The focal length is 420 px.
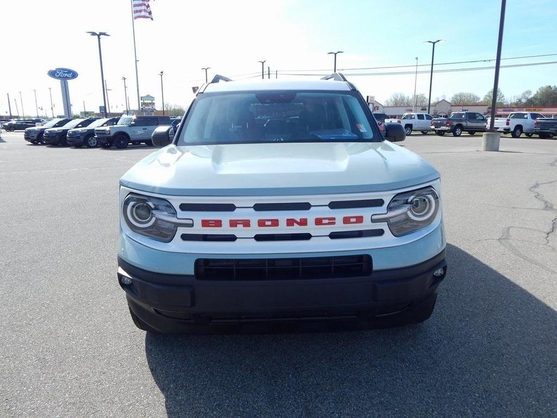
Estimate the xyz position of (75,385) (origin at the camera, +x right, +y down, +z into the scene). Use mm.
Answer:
(-1216, 1059, 2506)

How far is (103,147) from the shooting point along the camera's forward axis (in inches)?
937

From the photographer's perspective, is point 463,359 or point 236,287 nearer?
point 236,287

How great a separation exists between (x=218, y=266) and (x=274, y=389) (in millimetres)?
850

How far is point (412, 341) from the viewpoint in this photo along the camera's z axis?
2924mm

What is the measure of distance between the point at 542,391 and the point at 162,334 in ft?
7.92

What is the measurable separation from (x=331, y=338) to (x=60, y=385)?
1.76 m

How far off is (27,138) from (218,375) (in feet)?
102

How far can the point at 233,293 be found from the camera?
7.05 ft

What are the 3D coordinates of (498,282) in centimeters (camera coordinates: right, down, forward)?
(207, 69, 393)

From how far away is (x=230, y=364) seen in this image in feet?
8.87

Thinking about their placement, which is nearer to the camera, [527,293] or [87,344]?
[87,344]

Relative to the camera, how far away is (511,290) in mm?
3748

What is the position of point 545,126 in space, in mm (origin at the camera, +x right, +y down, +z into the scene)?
(18293, -5636, 28672)

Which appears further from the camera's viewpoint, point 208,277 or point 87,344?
point 87,344

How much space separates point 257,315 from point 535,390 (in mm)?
1655

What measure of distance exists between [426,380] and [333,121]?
2.22 metres

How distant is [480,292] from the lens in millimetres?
3709

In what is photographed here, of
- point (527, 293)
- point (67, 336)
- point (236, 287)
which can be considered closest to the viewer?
point (236, 287)

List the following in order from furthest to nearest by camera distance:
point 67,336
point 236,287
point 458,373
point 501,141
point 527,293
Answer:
point 501,141 → point 527,293 → point 67,336 → point 458,373 → point 236,287

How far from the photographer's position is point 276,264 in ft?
7.20

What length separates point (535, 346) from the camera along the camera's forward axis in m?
2.85

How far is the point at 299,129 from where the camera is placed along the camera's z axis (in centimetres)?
361
